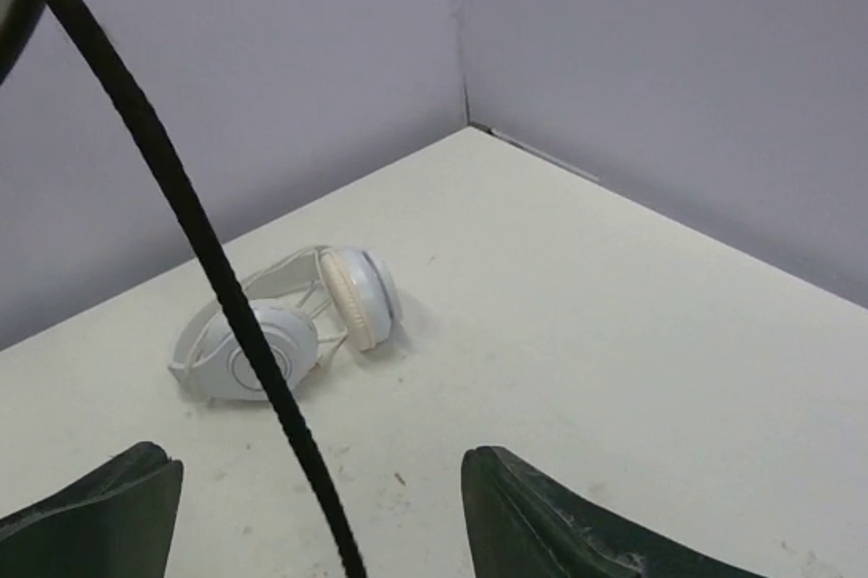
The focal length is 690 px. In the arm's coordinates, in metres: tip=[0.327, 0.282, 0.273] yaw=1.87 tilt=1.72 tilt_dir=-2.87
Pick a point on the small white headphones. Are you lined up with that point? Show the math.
Small white headphones: pixel (212, 370)
Spot straight below the gripper: below the image
Error right in the image ≈ -0.138 m
Error up in the image ≈ 0.304 m
Image right, in the arm's axes = (cos(yaw), sin(yaw)) = (cos(1.87), sin(1.87)) = (-0.295, 0.956)
Image up, in the arm's axes = (-sin(yaw), cos(yaw)) = (-0.956, -0.295)
Move = error right * image right + error up * image up = -0.138 * (-0.295, 0.956) + 0.304 * (-0.956, -0.295) = (-0.250, -0.222) m
Goal = tip + move = (0.327, 0.282) + (-0.250, -0.222) = (0.077, 0.060) m
Distance to move = sqrt((-0.250)^2 + (-0.222)^2) = 0.334 m
Lined up (within 0.02 m)? 0.334 >= 0.02, so no
